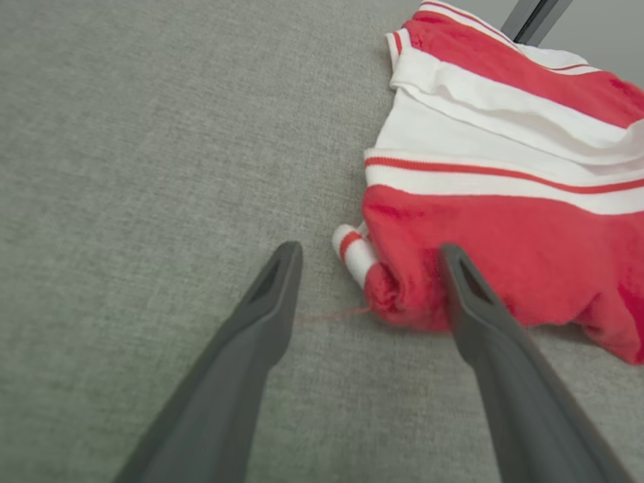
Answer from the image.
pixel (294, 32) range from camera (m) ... 0.187
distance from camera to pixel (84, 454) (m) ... 0.088
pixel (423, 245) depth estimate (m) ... 0.112
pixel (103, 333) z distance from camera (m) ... 0.100
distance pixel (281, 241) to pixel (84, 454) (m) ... 0.070
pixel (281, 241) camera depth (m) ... 0.122
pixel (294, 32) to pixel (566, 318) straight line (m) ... 0.181
